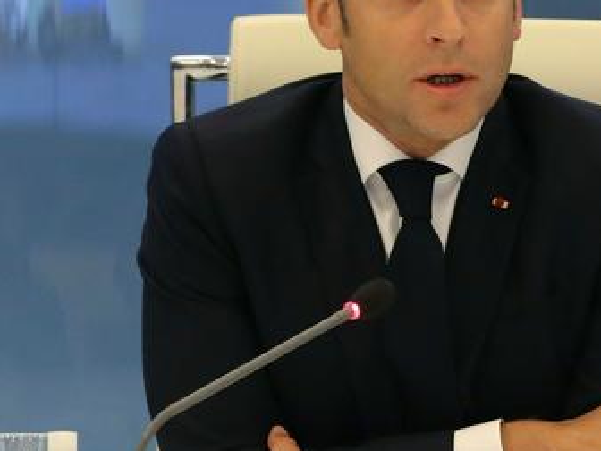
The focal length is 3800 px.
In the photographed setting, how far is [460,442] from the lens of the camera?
5.60m

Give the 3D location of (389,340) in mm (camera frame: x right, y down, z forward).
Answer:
(136, 177, 5830)

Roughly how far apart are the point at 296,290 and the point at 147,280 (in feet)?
0.99

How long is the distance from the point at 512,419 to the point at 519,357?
12cm

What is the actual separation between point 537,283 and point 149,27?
3.48 metres

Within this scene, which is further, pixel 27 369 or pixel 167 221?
pixel 27 369

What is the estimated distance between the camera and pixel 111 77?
368 inches

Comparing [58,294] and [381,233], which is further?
[58,294]

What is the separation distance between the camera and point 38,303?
9.38 m

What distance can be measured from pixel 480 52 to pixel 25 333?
3764mm

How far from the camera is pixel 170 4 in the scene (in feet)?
30.5

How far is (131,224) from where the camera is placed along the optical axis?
9.43m

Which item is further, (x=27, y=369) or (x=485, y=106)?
(x=27, y=369)

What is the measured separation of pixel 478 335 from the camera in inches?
234

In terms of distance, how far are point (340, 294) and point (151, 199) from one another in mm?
483

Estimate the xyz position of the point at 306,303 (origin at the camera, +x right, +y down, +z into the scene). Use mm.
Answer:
(10, 122, 5941)

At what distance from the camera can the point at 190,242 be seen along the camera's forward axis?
608cm

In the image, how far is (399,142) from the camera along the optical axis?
609 cm

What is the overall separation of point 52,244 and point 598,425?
3.88m

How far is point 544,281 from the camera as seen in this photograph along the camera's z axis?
5976 millimetres

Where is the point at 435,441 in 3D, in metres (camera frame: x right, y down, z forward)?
(0.20, 0.32, 5.60)
